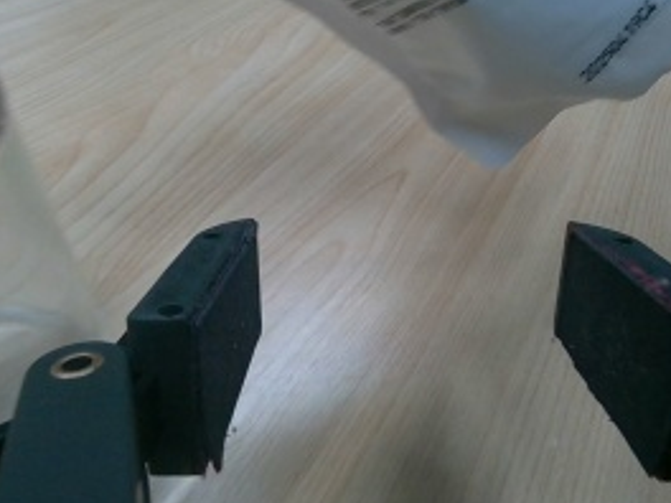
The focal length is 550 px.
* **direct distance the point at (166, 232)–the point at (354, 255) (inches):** 2.6
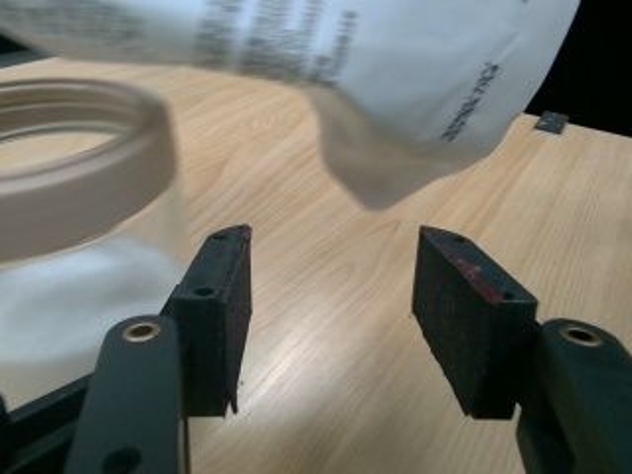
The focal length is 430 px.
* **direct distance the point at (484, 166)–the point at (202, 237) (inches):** 7.9
